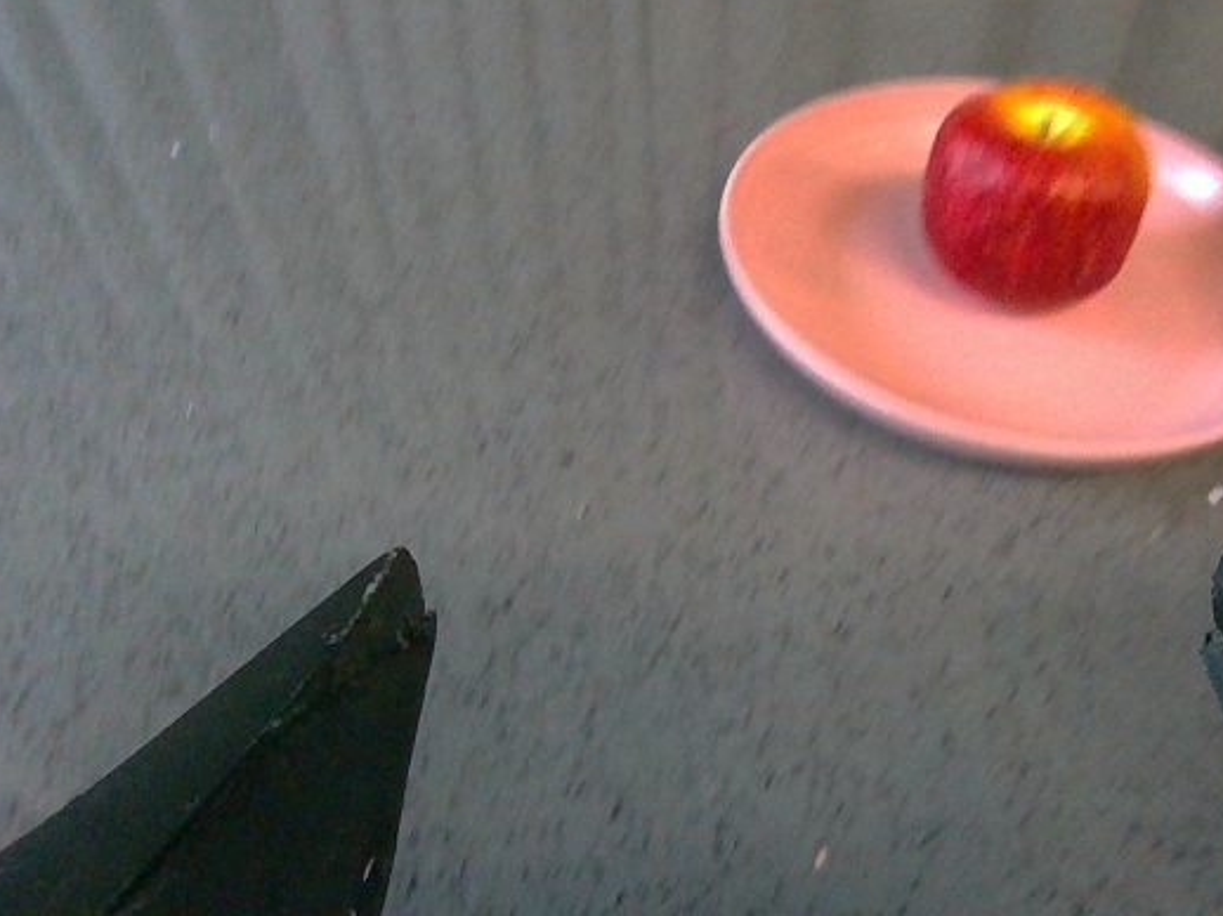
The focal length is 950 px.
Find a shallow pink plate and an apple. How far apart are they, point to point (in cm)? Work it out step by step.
Shallow pink plate: at (1207, 331), depth: about 31.4 cm
Apple: at (1035, 182), depth: about 27.3 cm
Gap in the image plane: about 8.3 cm
Depth gap = 31.4 - 27.3 = 4.1 cm
Total distance = sqrt(gap in the image plane^2 + depth gap^2) = sqrt(8.3^2 + 4.1^2) = 9.3 cm
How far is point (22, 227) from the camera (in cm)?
35.0
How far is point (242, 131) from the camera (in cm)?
40.2
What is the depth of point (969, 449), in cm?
26.3
